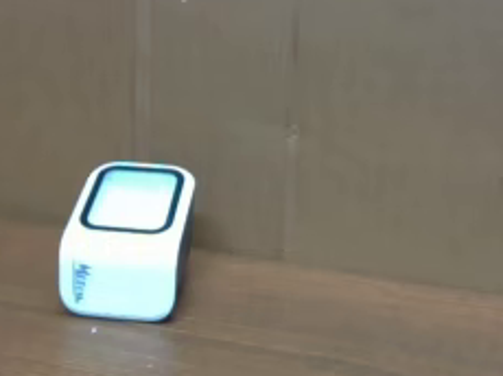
(1) Judging by the image, how wide do you think the white barcode scanner seen at (125, 245) is (centimeters)? Roughly is fine.
Solution: about 9 centimeters
